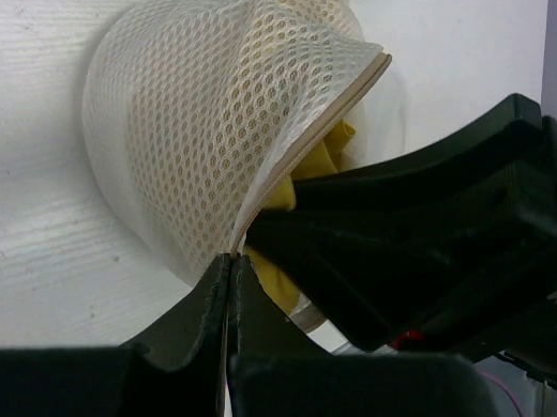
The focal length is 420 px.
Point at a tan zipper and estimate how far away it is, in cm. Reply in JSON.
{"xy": [358, 89], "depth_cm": 14.7}
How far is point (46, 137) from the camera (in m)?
0.221
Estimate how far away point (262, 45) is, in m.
0.159
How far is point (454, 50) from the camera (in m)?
0.456
